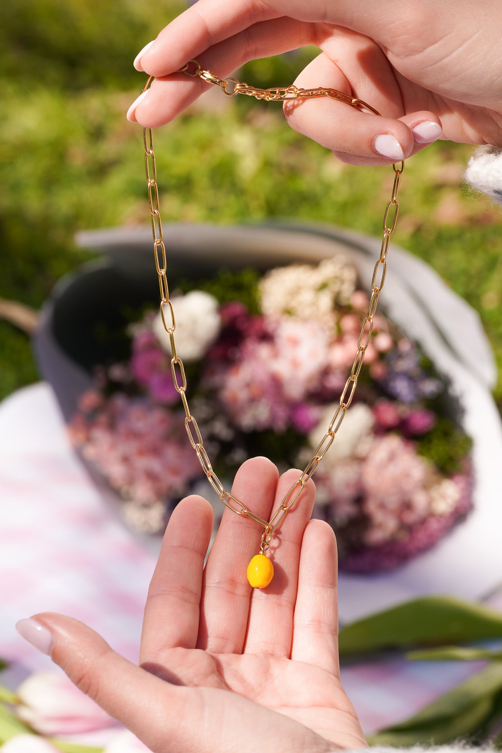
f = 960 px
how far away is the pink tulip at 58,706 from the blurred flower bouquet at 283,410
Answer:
19.2 cm
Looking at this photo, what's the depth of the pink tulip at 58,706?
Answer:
46.5 cm
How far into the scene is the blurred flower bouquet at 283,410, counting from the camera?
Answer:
53.1 cm
